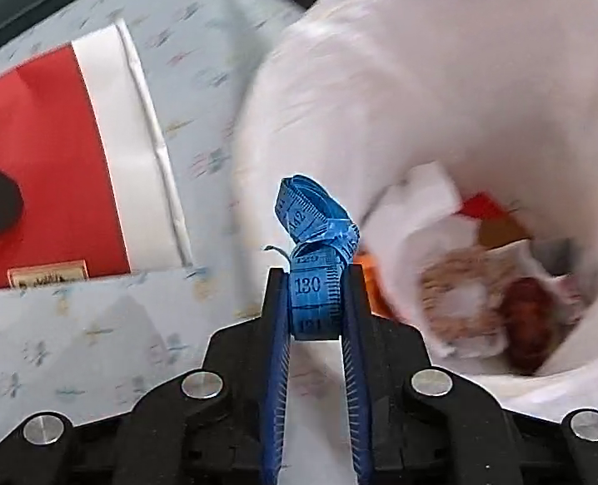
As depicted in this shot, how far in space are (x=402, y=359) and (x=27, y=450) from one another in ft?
0.216

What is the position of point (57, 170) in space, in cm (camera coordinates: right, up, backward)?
(-7.6, 2.1, -14.9)

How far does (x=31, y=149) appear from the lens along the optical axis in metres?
0.149

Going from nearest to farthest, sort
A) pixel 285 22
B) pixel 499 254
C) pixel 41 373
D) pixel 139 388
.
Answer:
pixel 139 388, pixel 41 373, pixel 499 254, pixel 285 22

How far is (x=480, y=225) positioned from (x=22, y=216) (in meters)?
0.356

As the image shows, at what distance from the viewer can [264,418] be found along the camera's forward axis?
81mm

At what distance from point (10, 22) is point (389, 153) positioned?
0.785m

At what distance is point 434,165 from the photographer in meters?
0.386

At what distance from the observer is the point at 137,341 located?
0.859ft

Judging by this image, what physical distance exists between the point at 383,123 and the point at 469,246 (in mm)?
118

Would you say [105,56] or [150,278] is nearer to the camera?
[105,56]

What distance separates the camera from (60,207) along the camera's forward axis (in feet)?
0.487

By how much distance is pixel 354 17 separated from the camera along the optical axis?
0.274 m

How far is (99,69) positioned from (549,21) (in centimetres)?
25.8

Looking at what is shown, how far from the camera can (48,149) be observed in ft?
0.491

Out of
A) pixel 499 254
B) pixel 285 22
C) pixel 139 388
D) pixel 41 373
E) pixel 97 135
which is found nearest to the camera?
pixel 97 135

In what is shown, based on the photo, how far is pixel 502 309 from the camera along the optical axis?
0.354 m

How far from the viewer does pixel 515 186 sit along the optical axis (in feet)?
1.348

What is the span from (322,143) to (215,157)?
0.064 m

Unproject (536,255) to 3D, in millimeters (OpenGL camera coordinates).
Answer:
(194, -16, -394)

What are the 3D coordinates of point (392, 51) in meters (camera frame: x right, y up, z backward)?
(0.059, 0.118, -0.304)

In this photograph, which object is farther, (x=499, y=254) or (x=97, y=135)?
(x=499, y=254)

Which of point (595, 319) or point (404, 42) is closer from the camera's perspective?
point (595, 319)
